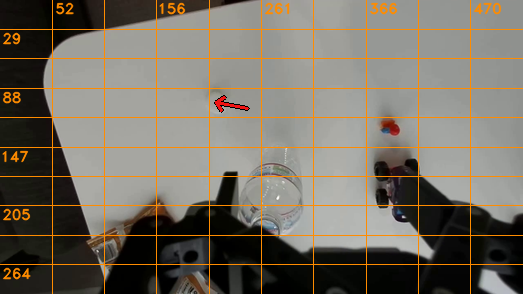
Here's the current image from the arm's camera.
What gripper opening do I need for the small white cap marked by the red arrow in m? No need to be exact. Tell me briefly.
I'd estimate 0.03 metres.
